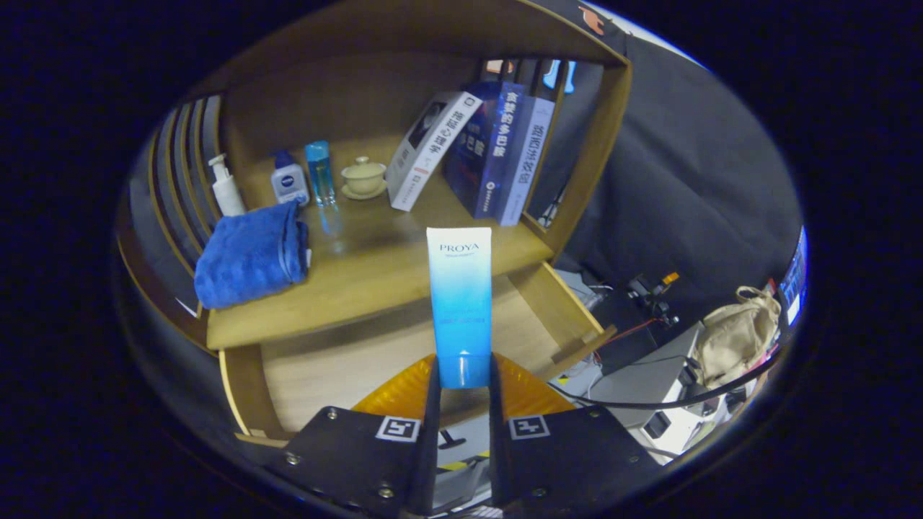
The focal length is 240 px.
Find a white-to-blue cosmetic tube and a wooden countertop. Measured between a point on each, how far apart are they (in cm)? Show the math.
White-to-blue cosmetic tube: at (460, 303), depth: about 13.7 cm
Wooden countertop: at (375, 274), depth: about 27.4 cm
Gap in the image plane: about 10.9 cm
Depth gap = 27.4 - 13.7 = 13.7 cm
Total distance = sqrt(gap in the image plane^2 + depth gap^2) = sqrt(10.9^2 + 13.7^2) = 17.5 cm
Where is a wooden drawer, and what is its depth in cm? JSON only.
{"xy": [338, 368], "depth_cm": 27.1}
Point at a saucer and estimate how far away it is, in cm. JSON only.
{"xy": [374, 194], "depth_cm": 38.4}
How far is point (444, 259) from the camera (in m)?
0.135
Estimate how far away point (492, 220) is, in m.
0.387
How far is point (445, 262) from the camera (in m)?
0.135
